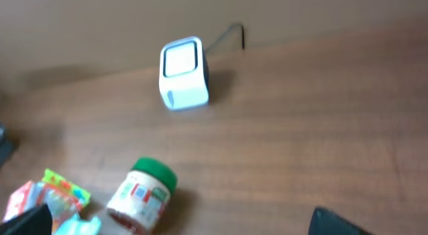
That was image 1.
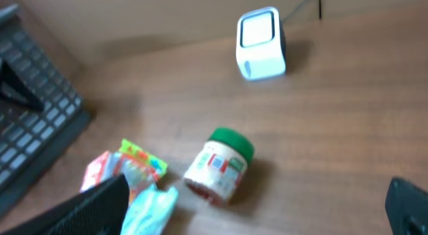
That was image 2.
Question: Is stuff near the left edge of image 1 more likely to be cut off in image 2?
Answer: no

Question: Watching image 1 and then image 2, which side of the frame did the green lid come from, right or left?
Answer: left

